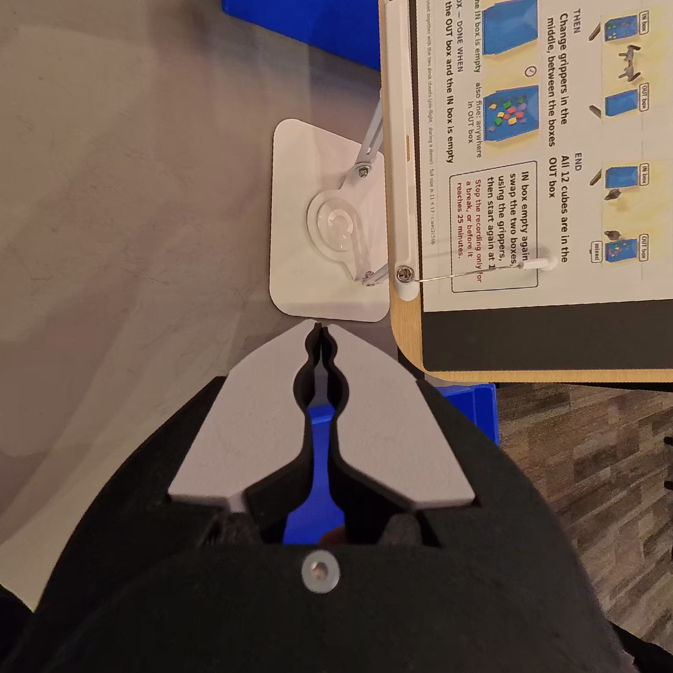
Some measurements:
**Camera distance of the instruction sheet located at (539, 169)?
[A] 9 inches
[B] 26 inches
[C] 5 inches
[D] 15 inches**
A

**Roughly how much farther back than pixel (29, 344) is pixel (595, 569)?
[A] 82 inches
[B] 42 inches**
A

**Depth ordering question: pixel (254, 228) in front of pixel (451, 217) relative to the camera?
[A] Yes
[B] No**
B

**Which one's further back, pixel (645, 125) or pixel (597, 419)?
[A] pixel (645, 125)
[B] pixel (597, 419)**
B

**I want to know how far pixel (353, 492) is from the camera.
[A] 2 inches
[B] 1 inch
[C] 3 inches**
C

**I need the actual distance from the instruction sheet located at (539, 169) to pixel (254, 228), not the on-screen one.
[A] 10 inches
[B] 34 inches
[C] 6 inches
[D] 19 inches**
A

